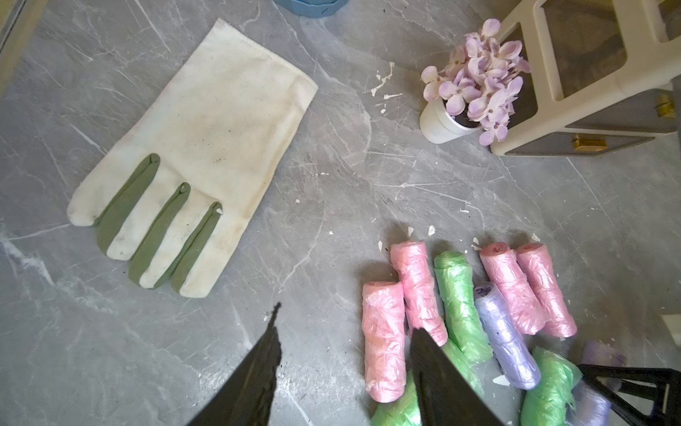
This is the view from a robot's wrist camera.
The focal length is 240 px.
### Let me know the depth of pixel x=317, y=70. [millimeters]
approx. 296 mm

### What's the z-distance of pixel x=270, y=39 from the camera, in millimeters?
approx. 287 mm

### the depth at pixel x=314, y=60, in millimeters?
approx. 297 mm

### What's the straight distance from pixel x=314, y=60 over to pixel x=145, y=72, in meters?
approx. 0.181 m

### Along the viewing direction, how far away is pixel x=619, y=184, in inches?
approx. 15.6 in

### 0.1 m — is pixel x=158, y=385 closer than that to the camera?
no

